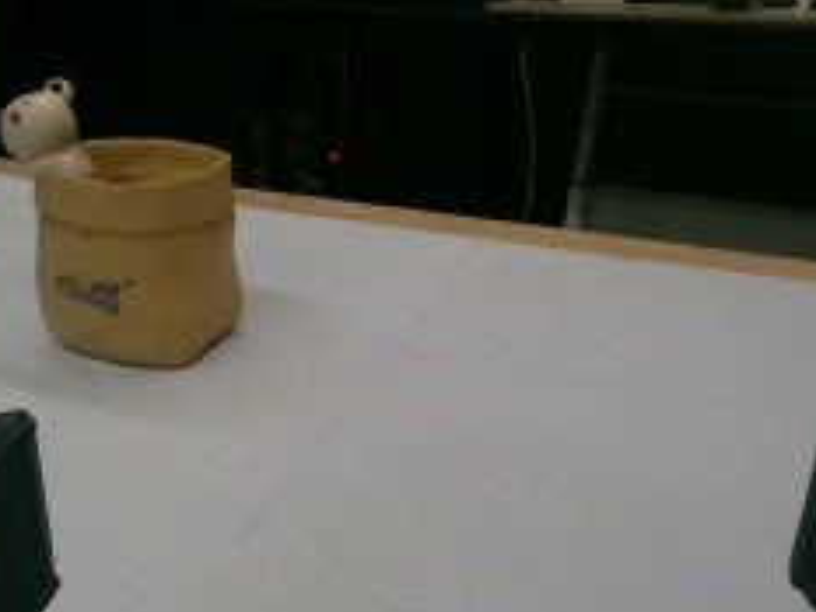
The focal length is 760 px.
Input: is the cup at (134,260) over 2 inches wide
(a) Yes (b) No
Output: (a) Yes
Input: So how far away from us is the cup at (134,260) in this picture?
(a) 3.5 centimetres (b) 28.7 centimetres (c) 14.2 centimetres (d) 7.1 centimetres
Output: (b) 28.7 centimetres
